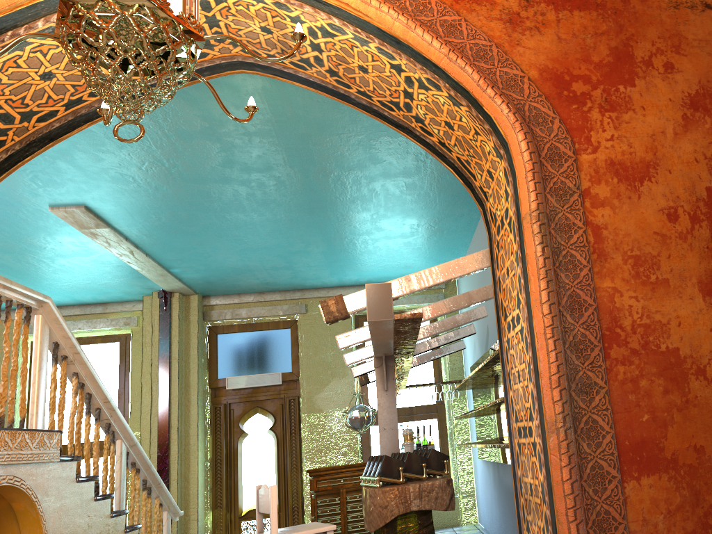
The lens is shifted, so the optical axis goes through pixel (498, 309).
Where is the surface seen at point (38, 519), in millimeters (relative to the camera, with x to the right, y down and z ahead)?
(-3599, 1652, 4668)

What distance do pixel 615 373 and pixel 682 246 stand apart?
0.87 m

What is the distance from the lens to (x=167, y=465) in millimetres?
9211

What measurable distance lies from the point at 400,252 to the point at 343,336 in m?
3.93

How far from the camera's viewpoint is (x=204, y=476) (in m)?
9.82

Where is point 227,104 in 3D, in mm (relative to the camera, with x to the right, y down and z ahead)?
(-2289, -1703, 4924)

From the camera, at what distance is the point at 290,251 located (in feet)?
28.3

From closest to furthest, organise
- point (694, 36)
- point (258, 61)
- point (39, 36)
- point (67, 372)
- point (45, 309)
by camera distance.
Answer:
1. point (39, 36)
2. point (694, 36)
3. point (258, 61)
4. point (45, 309)
5. point (67, 372)

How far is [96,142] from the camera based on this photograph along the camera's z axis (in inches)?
206

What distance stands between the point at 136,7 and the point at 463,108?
1.96 metres

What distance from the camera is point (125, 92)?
7.66 ft

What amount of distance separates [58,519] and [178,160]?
10.9 feet

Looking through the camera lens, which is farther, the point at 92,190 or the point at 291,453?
the point at 291,453

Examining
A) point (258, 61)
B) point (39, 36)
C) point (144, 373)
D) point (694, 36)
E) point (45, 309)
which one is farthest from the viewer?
point (144, 373)

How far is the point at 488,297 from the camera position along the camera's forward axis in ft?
19.2

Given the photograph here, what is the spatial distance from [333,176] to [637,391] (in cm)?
455

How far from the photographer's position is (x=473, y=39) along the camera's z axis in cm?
352

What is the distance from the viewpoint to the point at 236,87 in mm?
4714

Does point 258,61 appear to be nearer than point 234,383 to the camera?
Yes

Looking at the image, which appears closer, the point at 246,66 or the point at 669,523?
the point at 669,523

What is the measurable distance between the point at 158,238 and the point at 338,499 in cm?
482

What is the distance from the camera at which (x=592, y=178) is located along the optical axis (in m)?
3.47

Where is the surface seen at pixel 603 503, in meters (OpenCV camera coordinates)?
(0.56, 1.00, 3.05)
